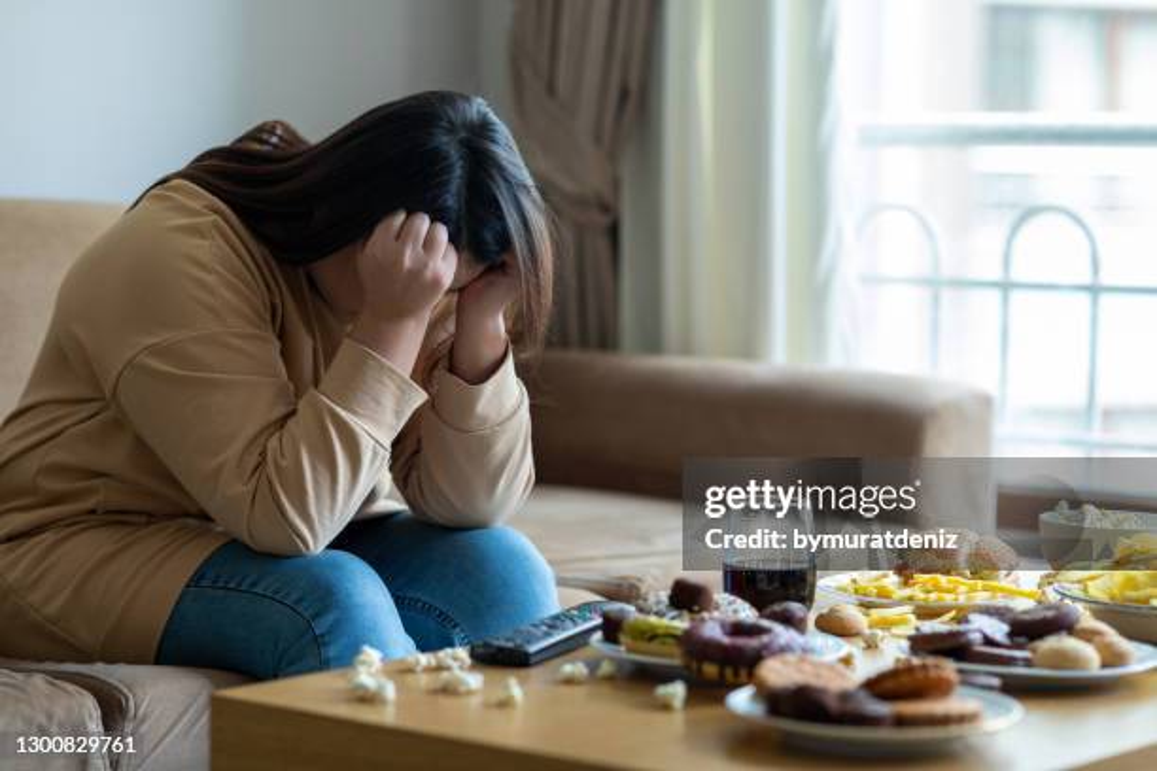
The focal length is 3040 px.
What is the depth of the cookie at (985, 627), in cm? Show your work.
Opposite edges: (960, 624), (1009, 636)
Actual size ≈ 4.1 cm
Size in pixels = √((1009 - 960)² + (636 - 624)²) = 50 px
Distance = focal length × actual size / size in pixels = 3040 × 4.1 / 50 = 249.3 cm
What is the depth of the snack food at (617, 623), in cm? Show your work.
Opposite edges: (617, 603), (617, 644)
Actual size ≈ 3.3 cm
Size in pixels = 644 - 603 = 41 px
Distance = focal length × actual size / size in pixels = 3040 × 3.3 / 41 = 244.7 cm
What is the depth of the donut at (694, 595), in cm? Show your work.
Opposite edges: (668, 595), (714, 595)
Actual size ≈ 3.8 cm
Size in pixels = 714 - 668 = 46 px
Distance = focal length × actual size / size in pixels = 3040 × 3.8 / 46 = 251.1 cm
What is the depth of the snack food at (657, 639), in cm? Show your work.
Opposite edges: (620, 630), (680, 642)
Actual size ≈ 4.8 cm
Size in pixels = √((680 - 620)² + (642 - 630)²) = 61 px
Distance = focal length × actual size / size in pixels = 3040 × 4.8 / 61 = 239.2 cm
